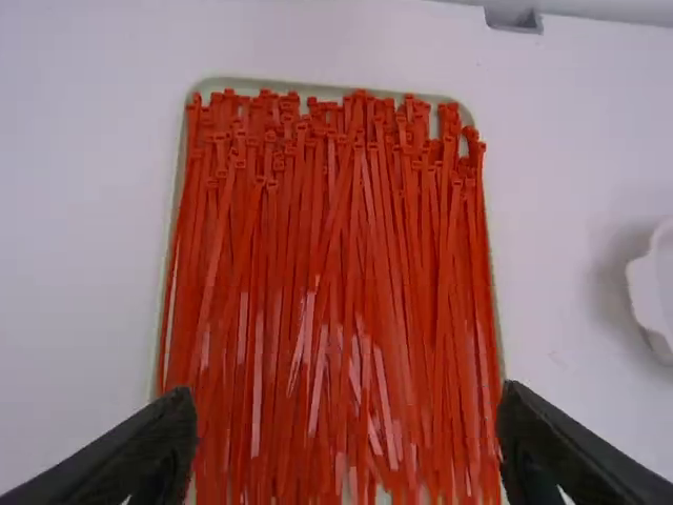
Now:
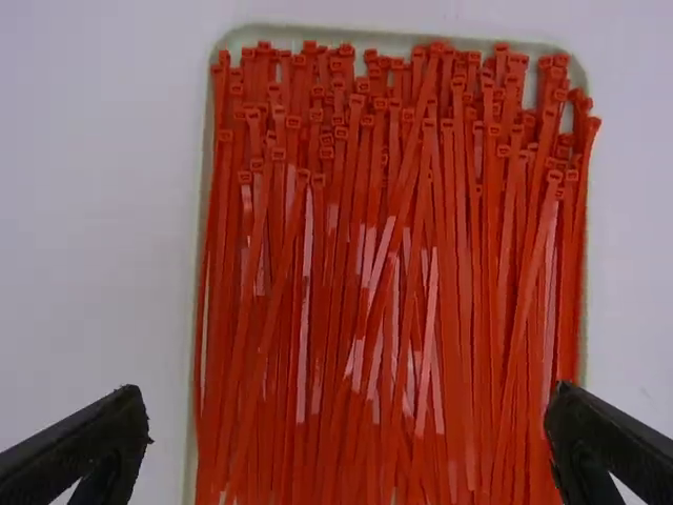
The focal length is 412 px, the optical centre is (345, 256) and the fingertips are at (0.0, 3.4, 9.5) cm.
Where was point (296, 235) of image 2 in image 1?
[253, 226]
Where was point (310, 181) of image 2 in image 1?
[265, 185]
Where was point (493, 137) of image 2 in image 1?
[408, 155]
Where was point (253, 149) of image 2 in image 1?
[219, 163]
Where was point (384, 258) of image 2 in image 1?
[327, 243]
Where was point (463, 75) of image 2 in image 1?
[382, 114]
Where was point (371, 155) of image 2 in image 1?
[314, 167]
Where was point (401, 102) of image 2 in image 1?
[336, 131]
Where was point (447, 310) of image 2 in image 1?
[382, 283]
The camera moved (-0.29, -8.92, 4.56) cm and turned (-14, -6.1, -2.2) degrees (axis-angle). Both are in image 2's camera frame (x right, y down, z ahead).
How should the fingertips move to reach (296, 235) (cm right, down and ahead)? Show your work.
Match in image 1: (253, 226)
Lens distortion: small
With the camera's turn undone = (253, 226) rotated by (14, 6.1, 2.2) degrees = (298, 119)
Disparity in y = 119 - 235 = -116 px
Pixels from centre = 119 - 256 = -137 px
Depth = (focal length × move down - pixels from centre × move ahead) / disparity = (412 × (-8.92) - (-137) × 4.56) / (-116) = (-3675.04 - (-624.72)) / (-116) = -3050.32 / (-116) = 26.3 cm
Right of the camera = (x - centre x) × depth / focal length = (296 - 345) × 26.3 / 412 = -3.1 cm
Down from the camera = (y - centre y) × depth / focal length = (235 - 256) × 26.3 / 412 = -1.3 cm
From the fingertips = (right, down, depth) - fingertips = (-3.1, -1.3, 26.3) - (0.0, 3.4, 9.5) = (-3.1, -4.7, 16.8) cm
If I closed now, would that point be between the fingertips? no
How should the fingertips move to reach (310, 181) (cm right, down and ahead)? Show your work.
Match in image 1: (265, 185)
Lens distortion: small
With the camera's turn undone = (265, 185) rotated by (14, 6.1, 2.2) degrees = (311, 74)
Disparity in y = 74 - 181 = -107 px
Pixels from centre = 74 - 256 = -182 px
Depth = (focal length × move down - pixels from centre × move ahead) / disparity = (412 × (-8.92) - (-182) × 4.56) / (-107) = (-3675.04 - (-829.92)) / (-107) = -2845.12 / (-107) = 26.6 cm
Right of the camera = (x - centre x) × depth / focal length = (310 - 345) × 26.6 / 412 = -2.3 cm
Down from the camera = (y - centre y) × depth / focal length = (181 - 256) × 26.6 / 412 = -4.8 cm
From the fingertips = (right, down, depth) - fingertips = (-2.3, -4.8, 26.6) - (0.0, 3.4, 9.5) = (-2.3, -8.2, 17.1) cm
If I closed now, would that point be between the fingertips? no
